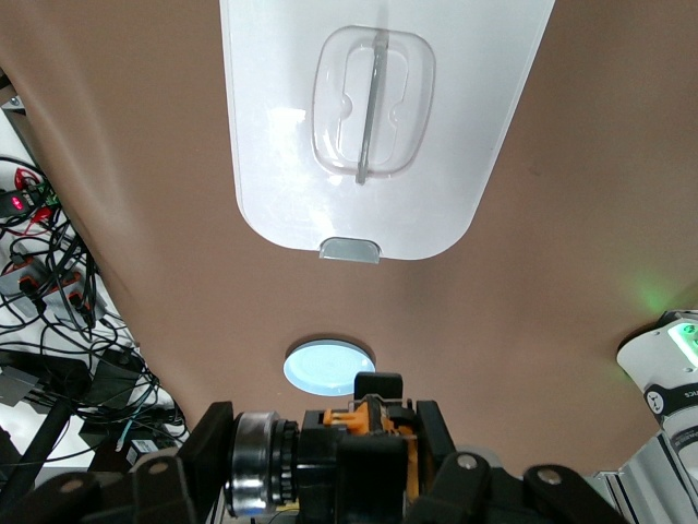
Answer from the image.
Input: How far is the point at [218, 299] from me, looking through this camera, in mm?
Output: The point at [218, 299] appears at a camera distance of 737 mm.
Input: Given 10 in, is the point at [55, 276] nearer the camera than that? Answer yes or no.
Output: no
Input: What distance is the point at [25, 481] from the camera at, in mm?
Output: In camera coordinates, the point at [25, 481] has a depth of 856 mm.
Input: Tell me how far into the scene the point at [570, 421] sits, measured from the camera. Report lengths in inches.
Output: The camera is separated from the point at [570, 421] by 40.5 in.
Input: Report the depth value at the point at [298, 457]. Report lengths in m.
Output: The point at [298, 457] lies at roughly 0.139 m from the camera.
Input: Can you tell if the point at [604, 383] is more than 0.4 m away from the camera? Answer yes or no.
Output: yes
